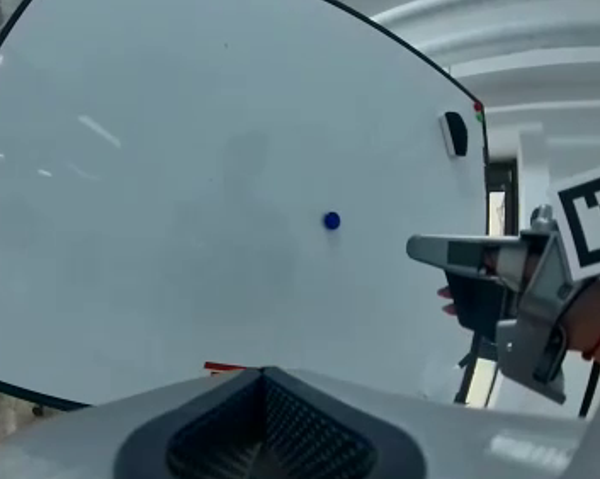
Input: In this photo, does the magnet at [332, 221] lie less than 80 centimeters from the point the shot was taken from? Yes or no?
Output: yes
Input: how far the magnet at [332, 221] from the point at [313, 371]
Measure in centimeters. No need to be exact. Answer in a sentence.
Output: The magnet at [332, 221] and the point at [313, 371] are 26 centimeters apart.
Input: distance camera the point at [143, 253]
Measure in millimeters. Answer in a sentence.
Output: In this image, the depth of the point at [143, 253] is roughly 308 millimeters.
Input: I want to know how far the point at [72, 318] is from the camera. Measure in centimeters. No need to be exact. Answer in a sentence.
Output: The point at [72, 318] appears at a camera distance of 26 centimeters.
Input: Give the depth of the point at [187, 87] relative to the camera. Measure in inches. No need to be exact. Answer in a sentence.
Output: The point at [187, 87] is at a depth of 13 inches.
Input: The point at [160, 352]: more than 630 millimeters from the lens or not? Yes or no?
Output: no
